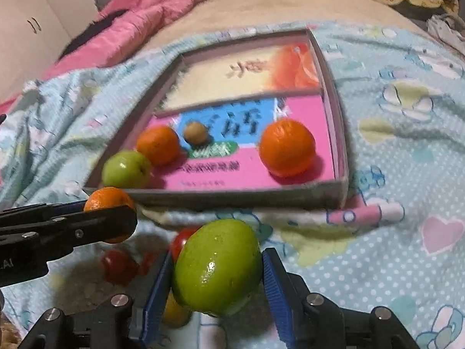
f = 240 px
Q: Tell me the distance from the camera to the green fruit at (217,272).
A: 3.8 in.
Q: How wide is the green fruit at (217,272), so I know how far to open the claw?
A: 1.6 in.
